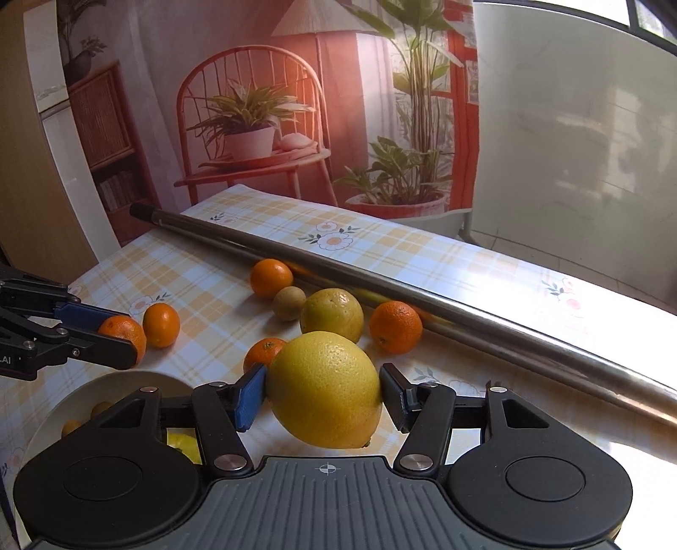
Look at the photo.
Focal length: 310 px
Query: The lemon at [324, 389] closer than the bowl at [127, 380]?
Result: Yep.
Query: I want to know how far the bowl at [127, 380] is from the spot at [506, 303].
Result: 31.6 centimeters.
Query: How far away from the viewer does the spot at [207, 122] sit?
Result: 73.0 centimeters.
